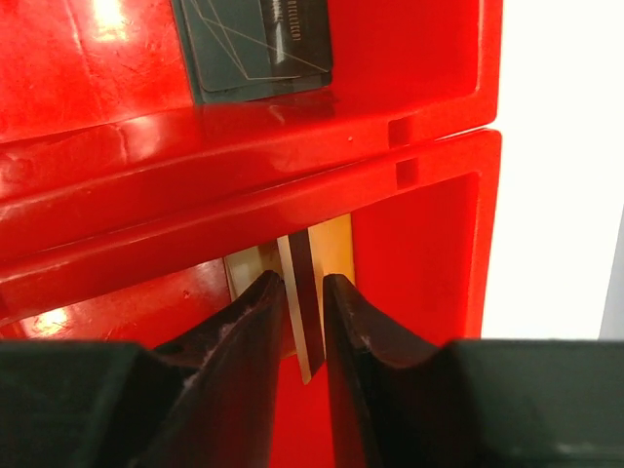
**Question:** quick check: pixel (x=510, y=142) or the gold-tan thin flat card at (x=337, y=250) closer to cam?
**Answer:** the gold-tan thin flat card at (x=337, y=250)

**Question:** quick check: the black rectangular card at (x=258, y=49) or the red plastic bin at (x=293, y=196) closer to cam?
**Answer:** the red plastic bin

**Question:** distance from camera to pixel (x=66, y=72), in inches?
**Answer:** 4.7 in

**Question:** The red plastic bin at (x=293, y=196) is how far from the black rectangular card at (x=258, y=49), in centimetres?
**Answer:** 8.2 cm

